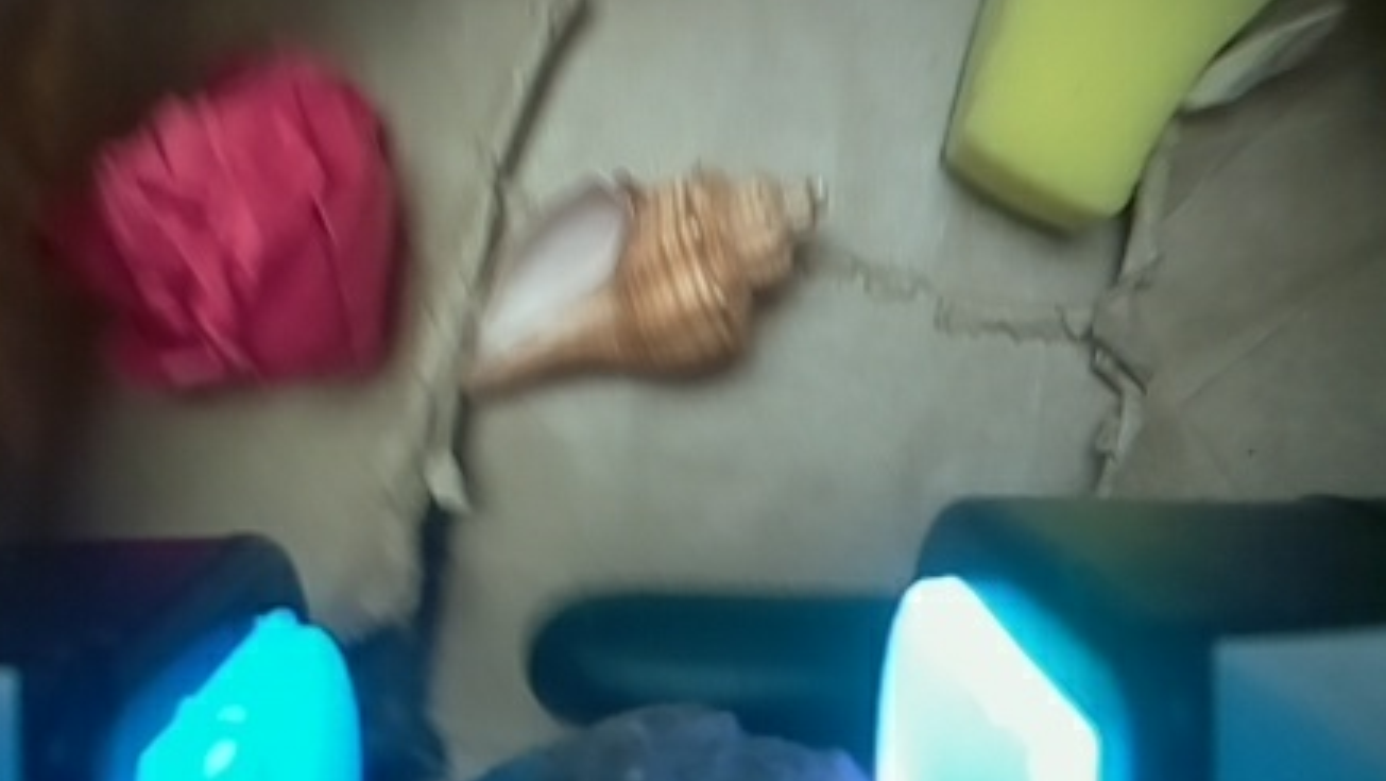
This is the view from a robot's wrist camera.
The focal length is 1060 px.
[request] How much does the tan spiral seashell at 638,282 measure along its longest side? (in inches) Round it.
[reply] Around 2 inches, longest side.
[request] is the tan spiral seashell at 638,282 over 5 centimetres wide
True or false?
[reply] false
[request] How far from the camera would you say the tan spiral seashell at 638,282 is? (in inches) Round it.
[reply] I'd estimate 6 inches.
